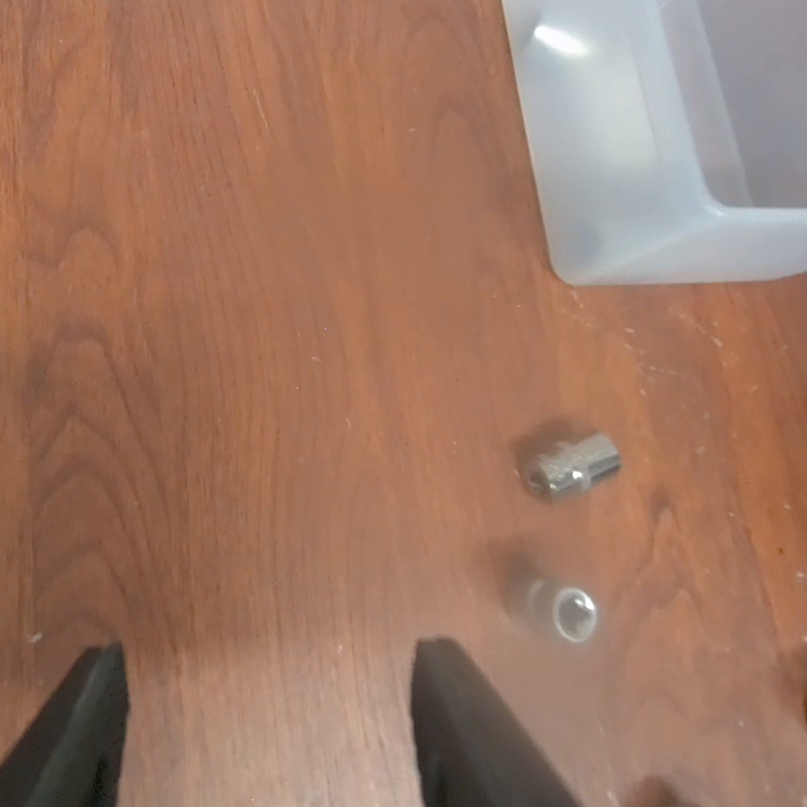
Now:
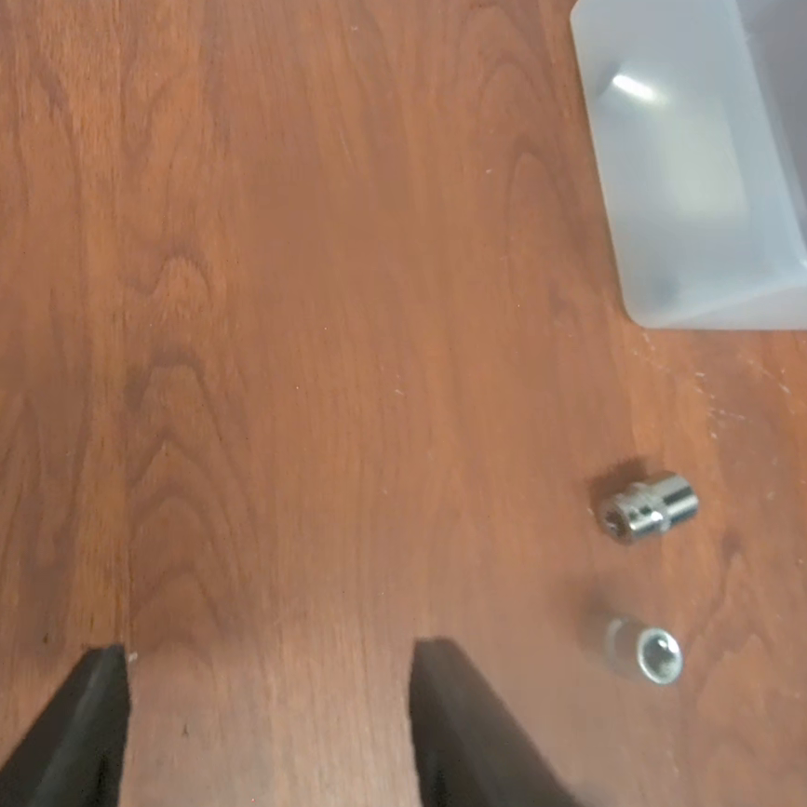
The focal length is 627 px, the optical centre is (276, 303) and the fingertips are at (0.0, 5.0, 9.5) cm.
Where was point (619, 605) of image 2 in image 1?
[544, 565]
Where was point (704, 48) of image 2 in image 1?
out of view
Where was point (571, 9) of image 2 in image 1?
out of view
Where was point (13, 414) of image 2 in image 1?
out of view
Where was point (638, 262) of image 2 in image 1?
[563, 218]
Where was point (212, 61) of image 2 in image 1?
[120, 26]
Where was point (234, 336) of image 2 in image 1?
[143, 308]
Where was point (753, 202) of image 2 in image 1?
[660, 150]
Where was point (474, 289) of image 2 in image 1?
[396, 251]
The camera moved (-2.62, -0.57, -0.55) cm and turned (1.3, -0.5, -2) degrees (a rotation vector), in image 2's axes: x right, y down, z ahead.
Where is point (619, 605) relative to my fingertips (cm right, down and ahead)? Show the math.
Match in image 1: (544, 565)
Lens distortion: small
Corrected for the turn = (544, 565) rotated by (-1.3, 0.5, 2) degrees = (544, 592)
Parallax in x = 544 - 619 = -75 px
Pixels from centre = 544 - 276 = 268 px
Depth = (focal length × move right - pixels from centre × move ahead) / parallax = (627 × (-2.62) - 268 × (-0.55)) / (-75) = (-1642.74 - (-147.4)) / (-75) = -1495.34 / (-75) = 19.9 cm
Right of the camera ≈ 10.9 cm
Down from the camera ≈ 9.0 cm
Offset = (right, down, depth) - fingertips = (10.9, 9.0, 19.9) - (0.0, 5.0, 9.5) = (10.9, 4.0, 10.4) cm
Between the fingers? no
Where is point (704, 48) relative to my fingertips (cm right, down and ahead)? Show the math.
Match in image 1: out of view, so can't triangulate
Depth by eye ≈ 18.5 cm
Right of the camera ≈ 12.7 cm
Down from the camera ≈ -7.1 cm
Offset = (right, down, depth) - fingertips = (12.7, -7.1, 18.5) - (0.0, 5.0, 9.5) = (12.7, -12.1, 9.0) cm
Between the fingers? no
